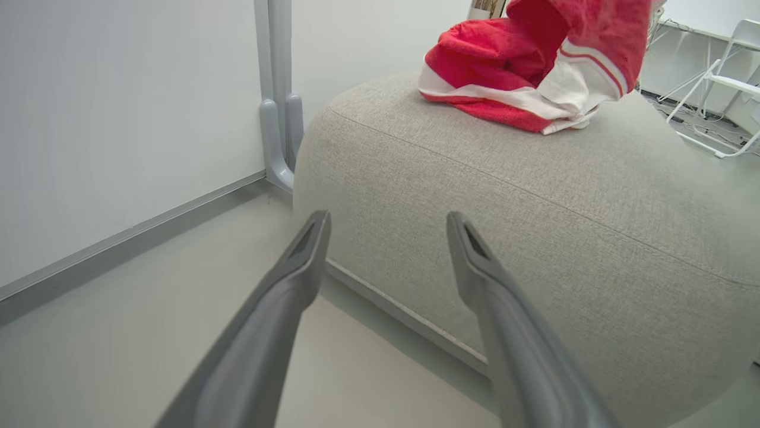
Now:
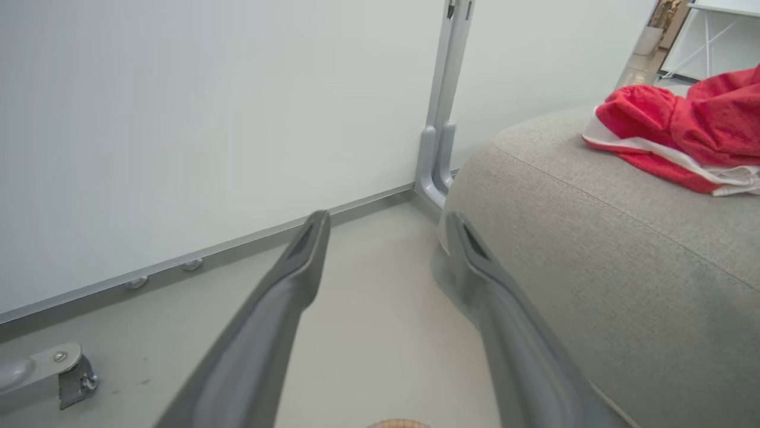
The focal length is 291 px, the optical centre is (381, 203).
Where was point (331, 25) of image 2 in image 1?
out of view
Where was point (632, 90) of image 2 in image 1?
[459, 28]
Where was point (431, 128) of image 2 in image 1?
[270, 102]
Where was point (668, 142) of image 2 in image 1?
[500, 84]
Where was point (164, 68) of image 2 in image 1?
out of view
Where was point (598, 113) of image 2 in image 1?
[428, 60]
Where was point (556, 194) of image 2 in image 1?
[399, 155]
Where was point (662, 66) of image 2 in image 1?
hidden
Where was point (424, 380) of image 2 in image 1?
[303, 400]
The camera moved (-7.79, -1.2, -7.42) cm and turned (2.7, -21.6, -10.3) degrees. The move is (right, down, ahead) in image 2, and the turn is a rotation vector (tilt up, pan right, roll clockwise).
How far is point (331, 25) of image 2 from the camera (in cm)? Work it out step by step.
Same point in image 1: out of view, so can't triangulate
Depth by eye ≈ 46.3 cm
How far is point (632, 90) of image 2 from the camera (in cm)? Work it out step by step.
Same point in image 1: (459, 28)
Lens distortion: too large to triangulate
Depth by eye ≈ 35.1 cm
